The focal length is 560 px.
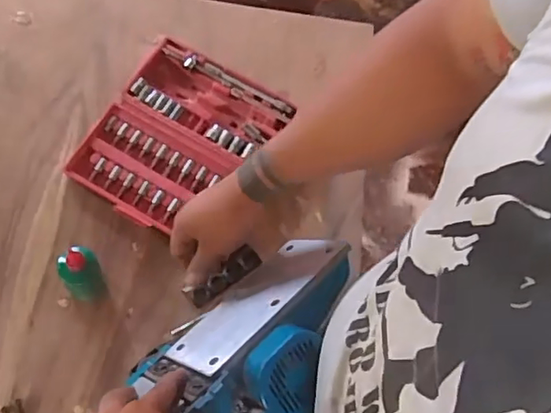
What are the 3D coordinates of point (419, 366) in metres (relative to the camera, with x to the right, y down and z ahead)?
(0.082, 0.093, 0.324)

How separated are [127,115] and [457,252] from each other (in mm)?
586

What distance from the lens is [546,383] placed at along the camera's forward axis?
0.222 metres

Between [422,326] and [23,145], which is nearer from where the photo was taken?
[422,326]

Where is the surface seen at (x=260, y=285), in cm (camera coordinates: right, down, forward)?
(-1.8, 9.1, 62.9)

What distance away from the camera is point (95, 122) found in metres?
0.797

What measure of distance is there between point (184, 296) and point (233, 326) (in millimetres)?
157

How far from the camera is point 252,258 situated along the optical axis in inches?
29.05

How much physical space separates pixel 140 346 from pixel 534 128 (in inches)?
20.66

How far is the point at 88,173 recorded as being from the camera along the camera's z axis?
739 mm

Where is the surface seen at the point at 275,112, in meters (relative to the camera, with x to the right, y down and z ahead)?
(-0.005, -0.127, 0.817)

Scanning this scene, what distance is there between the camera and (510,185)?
266 millimetres

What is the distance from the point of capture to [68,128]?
0.786 meters

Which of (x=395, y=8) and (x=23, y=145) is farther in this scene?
(x=395, y=8)

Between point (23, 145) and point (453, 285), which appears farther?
point (23, 145)

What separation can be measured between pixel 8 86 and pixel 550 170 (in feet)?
2.477

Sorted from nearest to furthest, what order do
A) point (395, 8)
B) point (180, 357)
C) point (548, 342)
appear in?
point (548, 342), point (180, 357), point (395, 8)

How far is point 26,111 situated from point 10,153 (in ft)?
0.223

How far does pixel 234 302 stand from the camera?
2.013ft

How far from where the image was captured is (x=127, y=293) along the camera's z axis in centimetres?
68.6

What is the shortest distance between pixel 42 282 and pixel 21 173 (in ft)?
0.566

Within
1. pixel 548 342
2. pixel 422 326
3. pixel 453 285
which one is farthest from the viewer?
pixel 422 326

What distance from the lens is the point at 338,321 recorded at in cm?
55.2
